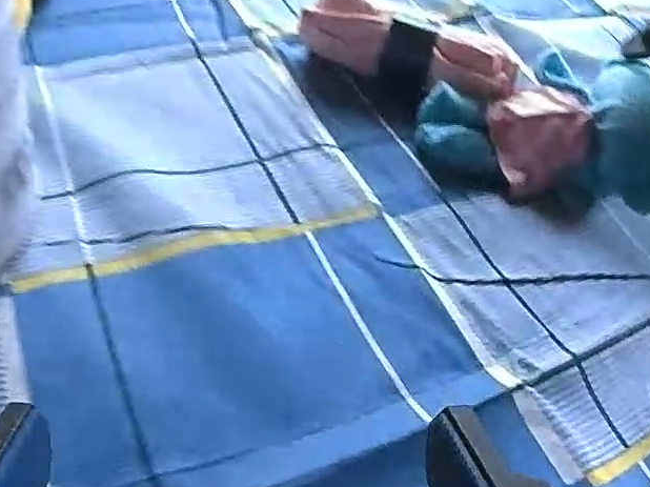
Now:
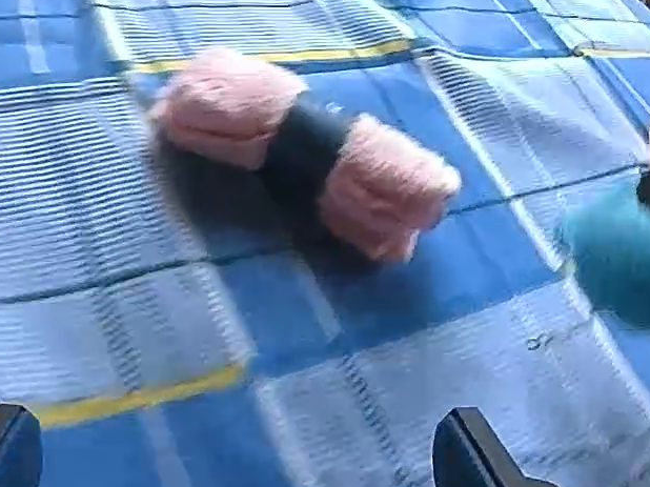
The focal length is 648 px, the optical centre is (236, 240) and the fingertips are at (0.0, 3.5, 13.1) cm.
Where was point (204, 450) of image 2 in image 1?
[353, 260]
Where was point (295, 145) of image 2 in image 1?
[400, 48]
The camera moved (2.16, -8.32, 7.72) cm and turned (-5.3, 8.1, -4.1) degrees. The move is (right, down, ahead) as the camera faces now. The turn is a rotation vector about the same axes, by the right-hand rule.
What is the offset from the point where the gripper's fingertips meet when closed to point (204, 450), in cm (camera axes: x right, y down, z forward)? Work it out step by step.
In image 1: (353, 260)
Lens distortion: small
Without the rotation = (353, 260) rotated by (5.3, -8.1, 4.1) degrees = (261, 205)
Shift in y = 205 - 450 = -245 px
Pixels from centre = 205 - 240 = -35 px
Depth = (focal length × move down - pixels from centre × move ahead) / shift = (648 × (-8.32) - (-35) × 7.72) / (-245) = (-5391.36 - (-270.2)) / (-245) = -5121.16 / (-245) = 20.9 cm
Right of the camera ≈ -1.1 cm
Down from the camera ≈ 7.1 cm
Offset = (right, down, depth) - fingertips = (-1.1, 7.1, 20.9) - (0.0, 3.5, 13.1) = (-1.1, 3.6, 7.8) cm
Is that point where the fingertips would close? no
